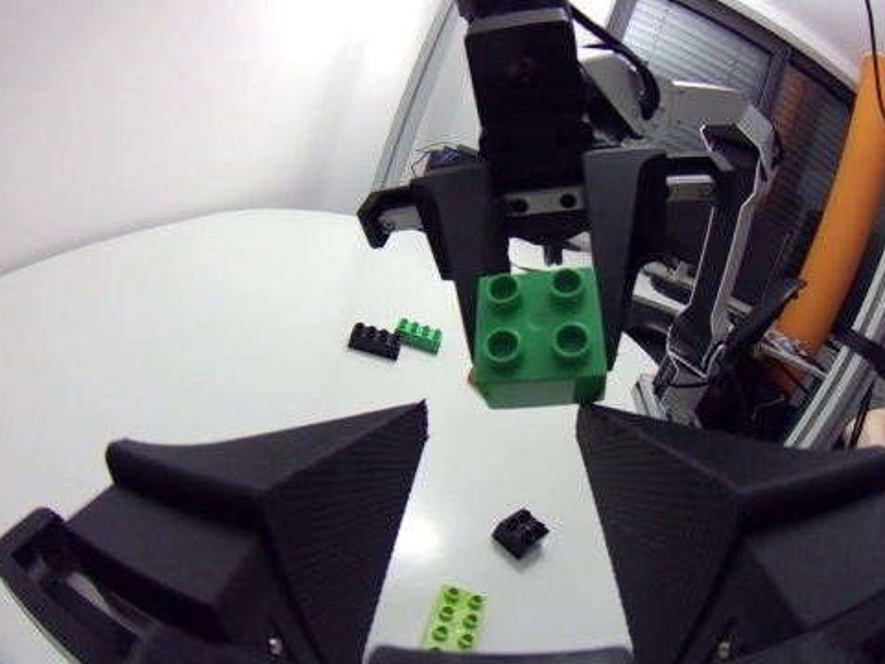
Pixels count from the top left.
- would the green brick be more than 5 centimeters across
A: No B: Yes
- A
- In this picture, how far from the camera is the green brick?
A: 86.9 centimeters B: 20.4 centimeters C: 42.1 centimeters D: 9.9 centimeters
- D
